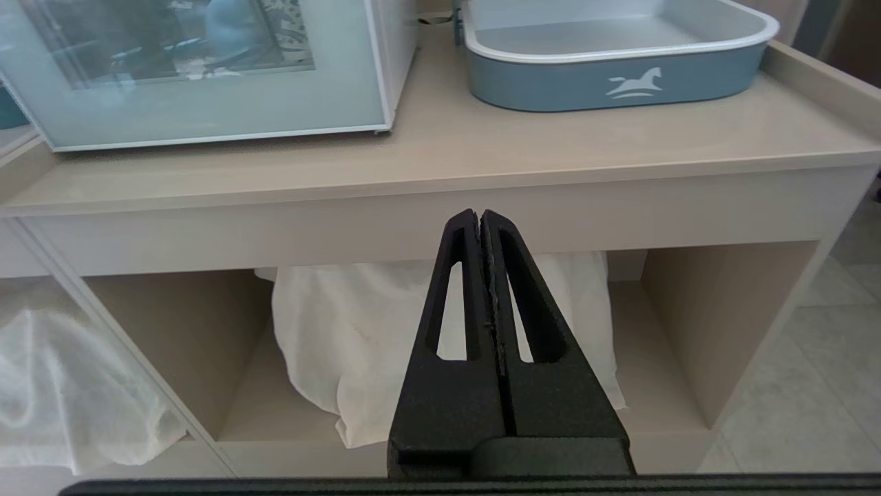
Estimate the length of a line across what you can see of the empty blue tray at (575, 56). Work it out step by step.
True span: about 31.3 cm
Opposite edges: (466, 56), (762, 56)
Span in the image = 762 - 466 = 296 px
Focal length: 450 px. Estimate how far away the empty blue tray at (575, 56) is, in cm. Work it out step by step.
Distance = focal length * true span / span in the image = 450 * 31.3 / 296 = 47.6 cm
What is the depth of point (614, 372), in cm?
77.3
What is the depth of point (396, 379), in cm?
71.7
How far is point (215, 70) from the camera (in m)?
0.43
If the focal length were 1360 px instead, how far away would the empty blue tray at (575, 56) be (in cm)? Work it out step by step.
Distance = focal length * true span / span in the image = 1360 * 31.3 / 296 = 143.8 cm
